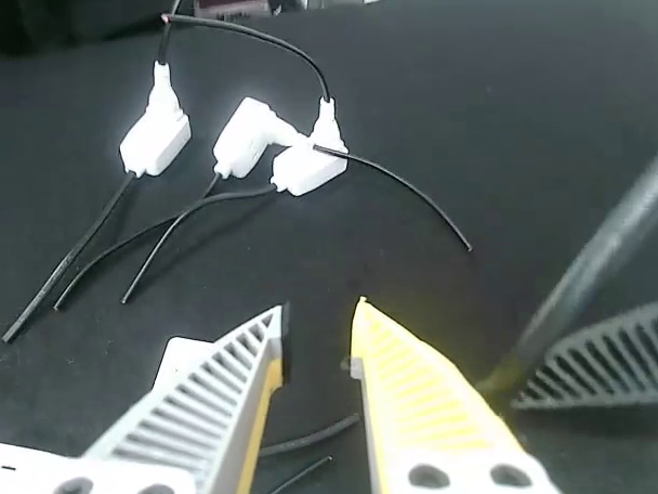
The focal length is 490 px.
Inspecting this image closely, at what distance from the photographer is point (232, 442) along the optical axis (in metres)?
0.083

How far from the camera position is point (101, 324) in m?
0.270

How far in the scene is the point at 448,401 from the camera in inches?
3.60

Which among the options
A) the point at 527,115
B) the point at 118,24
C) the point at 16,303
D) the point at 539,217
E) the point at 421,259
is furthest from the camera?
the point at 118,24

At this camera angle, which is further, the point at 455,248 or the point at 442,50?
the point at 442,50

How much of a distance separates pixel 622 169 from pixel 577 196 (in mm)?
55

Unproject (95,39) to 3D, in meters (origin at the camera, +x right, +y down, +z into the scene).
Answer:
(-0.217, -0.192, 0.450)

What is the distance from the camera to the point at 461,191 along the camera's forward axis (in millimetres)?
358

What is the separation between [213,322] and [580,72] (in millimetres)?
399

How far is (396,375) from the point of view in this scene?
0.100 m

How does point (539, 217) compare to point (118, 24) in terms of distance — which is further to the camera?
point (118, 24)

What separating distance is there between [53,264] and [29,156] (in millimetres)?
93

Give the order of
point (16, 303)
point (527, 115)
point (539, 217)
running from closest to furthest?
point (16, 303), point (539, 217), point (527, 115)

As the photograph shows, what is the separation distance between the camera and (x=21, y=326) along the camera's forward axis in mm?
262

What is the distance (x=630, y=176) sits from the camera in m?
0.387

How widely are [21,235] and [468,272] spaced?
27.7 centimetres

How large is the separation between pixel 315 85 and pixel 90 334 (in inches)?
10.10

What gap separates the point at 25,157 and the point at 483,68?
374mm

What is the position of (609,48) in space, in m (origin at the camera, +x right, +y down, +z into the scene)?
(0.272, -0.193, 0.482)

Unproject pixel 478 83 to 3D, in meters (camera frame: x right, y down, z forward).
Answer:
(0.130, -0.142, 0.430)

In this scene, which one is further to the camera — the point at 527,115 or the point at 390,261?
the point at 527,115

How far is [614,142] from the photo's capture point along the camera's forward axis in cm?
40.5

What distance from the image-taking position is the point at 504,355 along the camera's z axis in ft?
0.947
